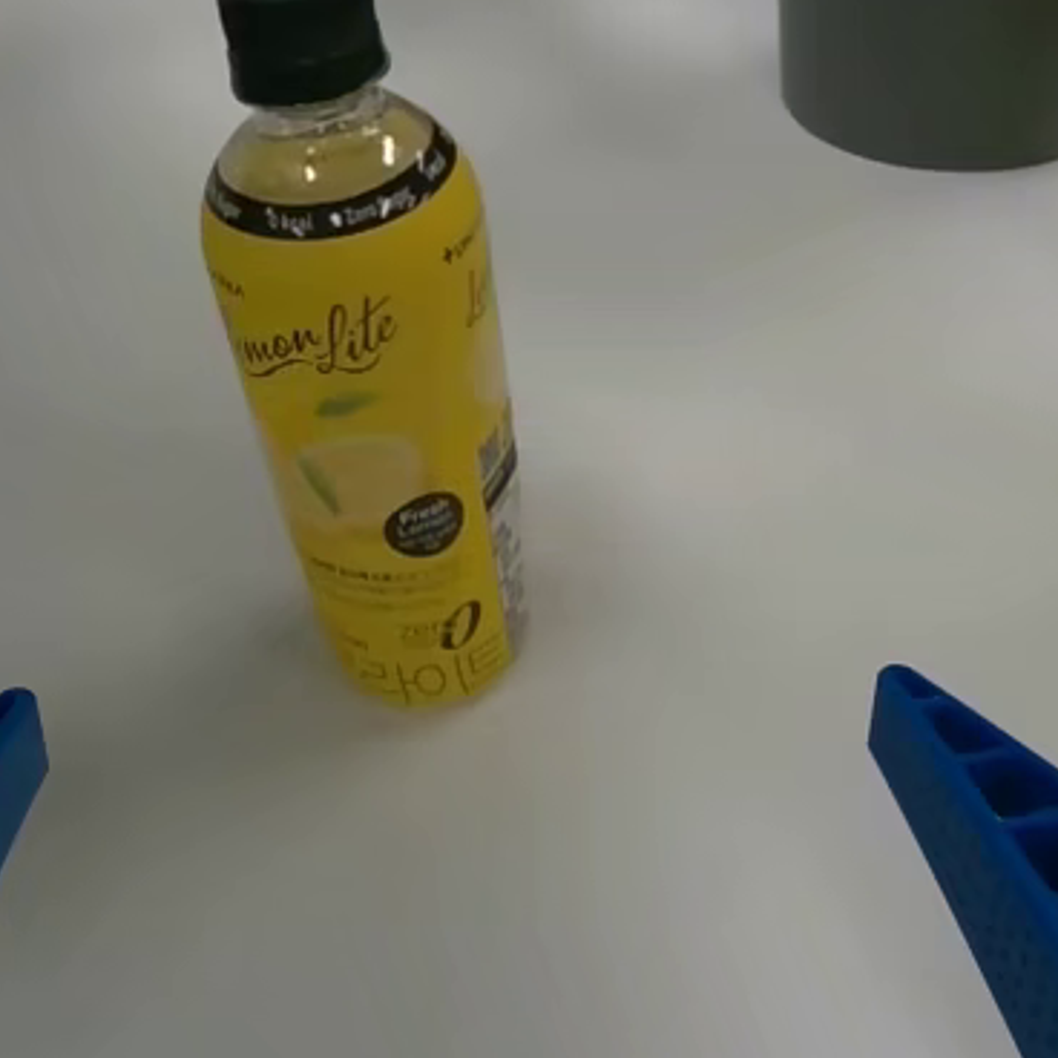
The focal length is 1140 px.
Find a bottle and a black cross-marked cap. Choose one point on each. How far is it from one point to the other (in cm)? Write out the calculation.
Bottle: pixel (346, 263), depth: about 22.6 cm
Black cross-marked cap: pixel (286, 24), depth: about 20.9 cm
Gap in the image plane: about 4.4 cm
Depth gap = 22.6 - 20.9 = 1.7 cm
Distance = sqrt(gap in the image plane^2 + depth gap^2) = sqrt(4.4^2 + 1.7^2) = 4.7 cm
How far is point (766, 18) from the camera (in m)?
0.647
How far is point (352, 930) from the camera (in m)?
0.277
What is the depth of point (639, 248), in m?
0.491
